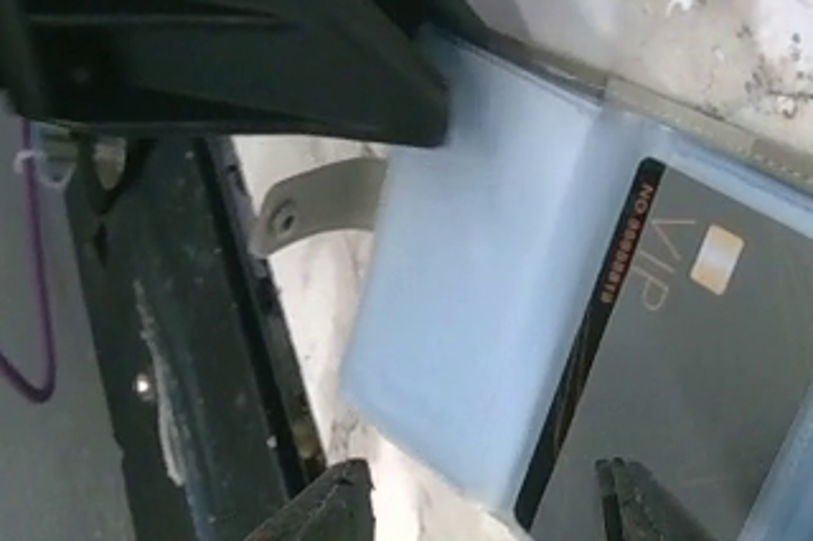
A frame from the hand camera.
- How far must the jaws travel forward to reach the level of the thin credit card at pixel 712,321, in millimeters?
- The thin credit card at pixel 712,321: 42 mm.
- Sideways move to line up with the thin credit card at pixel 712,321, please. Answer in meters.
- About 0.040 m to the right, I think.
